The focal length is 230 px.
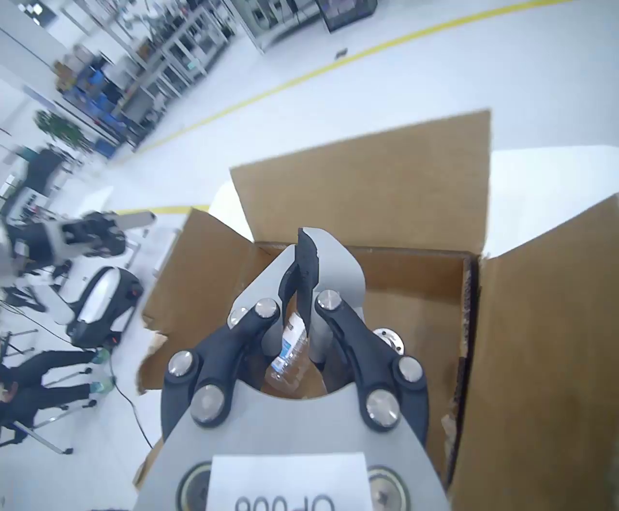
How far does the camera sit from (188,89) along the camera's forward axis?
161.73 inches

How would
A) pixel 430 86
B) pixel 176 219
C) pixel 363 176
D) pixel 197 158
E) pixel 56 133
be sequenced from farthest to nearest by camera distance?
1. pixel 56 133
2. pixel 197 158
3. pixel 176 219
4. pixel 430 86
5. pixel 363 176

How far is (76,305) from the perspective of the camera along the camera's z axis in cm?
176.3

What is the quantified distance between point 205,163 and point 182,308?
250.9 cm

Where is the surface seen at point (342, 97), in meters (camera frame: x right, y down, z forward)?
(0.331, -1.137, 1.689)

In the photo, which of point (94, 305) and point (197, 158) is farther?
point (197, 158)

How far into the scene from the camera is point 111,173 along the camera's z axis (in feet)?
14.504

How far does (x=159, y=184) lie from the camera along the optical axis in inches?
113.85

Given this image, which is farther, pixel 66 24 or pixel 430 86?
pixel 66 24

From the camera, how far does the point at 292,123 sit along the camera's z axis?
6.229 ft

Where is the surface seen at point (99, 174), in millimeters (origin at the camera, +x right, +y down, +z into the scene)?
(-4341, -1633, 4922)

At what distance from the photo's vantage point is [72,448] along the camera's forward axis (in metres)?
1.653

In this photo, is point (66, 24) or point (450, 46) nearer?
point (450, 46)

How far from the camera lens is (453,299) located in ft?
1.069

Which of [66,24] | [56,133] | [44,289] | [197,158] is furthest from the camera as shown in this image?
[56,133]

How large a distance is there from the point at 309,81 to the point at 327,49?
43.9cm

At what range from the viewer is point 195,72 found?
3.964 m

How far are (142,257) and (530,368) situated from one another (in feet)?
9.033

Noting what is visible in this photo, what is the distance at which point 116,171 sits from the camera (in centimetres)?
433.0

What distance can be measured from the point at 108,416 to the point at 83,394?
10.00 inches

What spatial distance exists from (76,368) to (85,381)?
0.209 meters

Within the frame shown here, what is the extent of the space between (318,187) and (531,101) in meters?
1.426

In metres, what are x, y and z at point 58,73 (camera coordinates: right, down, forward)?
(-4.398, -3.238, 3.820)
